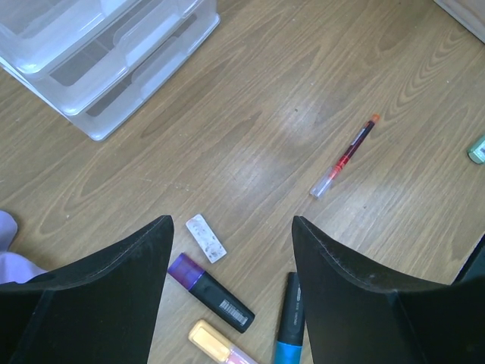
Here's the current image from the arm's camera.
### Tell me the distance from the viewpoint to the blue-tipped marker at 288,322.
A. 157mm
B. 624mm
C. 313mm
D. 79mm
C. 313mm

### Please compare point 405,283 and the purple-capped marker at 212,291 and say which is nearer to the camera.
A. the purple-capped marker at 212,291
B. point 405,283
B. point 405,283

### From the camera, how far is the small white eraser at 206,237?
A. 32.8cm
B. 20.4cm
A. 32.8cm

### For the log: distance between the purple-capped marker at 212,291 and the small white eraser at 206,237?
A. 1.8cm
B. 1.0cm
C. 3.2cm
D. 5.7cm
D. 5.7cm

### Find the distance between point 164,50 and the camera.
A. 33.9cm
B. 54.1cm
A. 33.9cm

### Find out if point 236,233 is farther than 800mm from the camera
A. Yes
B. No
B. No

